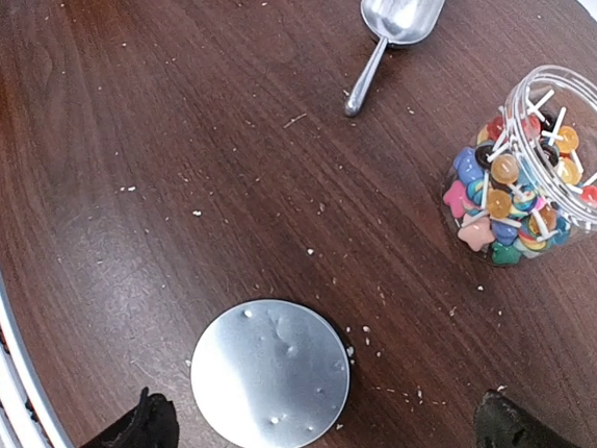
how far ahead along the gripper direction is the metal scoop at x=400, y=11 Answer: 20.3 cm.
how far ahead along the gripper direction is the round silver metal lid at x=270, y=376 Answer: 6.3 cm.
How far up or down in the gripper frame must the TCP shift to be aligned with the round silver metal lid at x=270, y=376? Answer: 5.1 cm down.
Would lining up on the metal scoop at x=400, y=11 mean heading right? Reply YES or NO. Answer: YES.
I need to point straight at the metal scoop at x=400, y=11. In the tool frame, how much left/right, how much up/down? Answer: 5.7 cm right, 14.4 cm up.
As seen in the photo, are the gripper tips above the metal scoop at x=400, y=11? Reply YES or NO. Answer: NO.
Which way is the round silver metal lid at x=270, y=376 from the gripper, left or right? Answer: Left.
